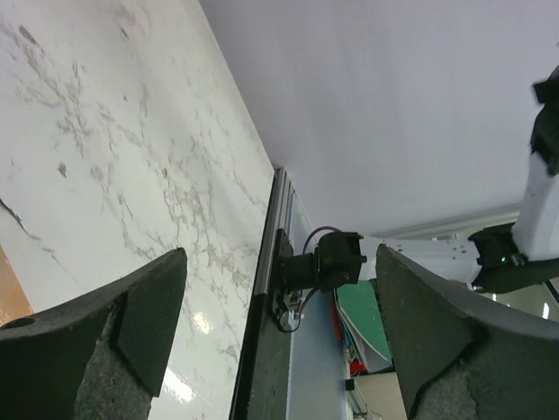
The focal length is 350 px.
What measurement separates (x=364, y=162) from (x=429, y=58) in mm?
260

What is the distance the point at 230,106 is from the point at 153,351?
55.8 centimetres

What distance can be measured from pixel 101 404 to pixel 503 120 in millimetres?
870

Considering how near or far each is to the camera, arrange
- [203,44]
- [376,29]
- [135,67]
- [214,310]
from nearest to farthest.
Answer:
[135,67] < [214,310] < [203,44] < [376,29]

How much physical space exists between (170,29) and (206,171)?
19.6cm

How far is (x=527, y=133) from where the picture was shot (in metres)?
0.752

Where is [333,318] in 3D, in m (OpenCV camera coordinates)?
(0.147, 0.294, 0.954)

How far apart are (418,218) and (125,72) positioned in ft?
2.617

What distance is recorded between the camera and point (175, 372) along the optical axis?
1.054 feet

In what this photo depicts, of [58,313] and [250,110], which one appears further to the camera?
[250,110]

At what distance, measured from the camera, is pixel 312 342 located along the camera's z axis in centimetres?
73.2

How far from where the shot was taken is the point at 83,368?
0.072m

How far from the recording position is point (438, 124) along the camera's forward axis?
2.488 feet

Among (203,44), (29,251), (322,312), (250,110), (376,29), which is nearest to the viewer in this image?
(29,251)

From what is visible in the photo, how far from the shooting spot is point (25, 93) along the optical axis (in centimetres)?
24.2

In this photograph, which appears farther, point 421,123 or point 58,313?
point 421,123

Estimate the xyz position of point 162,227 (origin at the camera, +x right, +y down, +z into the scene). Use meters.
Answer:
(-0.117, 0.018, 0.353)

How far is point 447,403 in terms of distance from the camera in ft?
0.270

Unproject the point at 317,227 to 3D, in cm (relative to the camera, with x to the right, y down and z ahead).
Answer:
(10.5, 4.9, 97.8)

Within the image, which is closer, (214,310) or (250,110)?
(214,310)

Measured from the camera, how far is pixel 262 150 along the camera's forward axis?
0.735 meters

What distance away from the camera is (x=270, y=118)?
0.779m

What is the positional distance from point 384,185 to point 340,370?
48.8cm
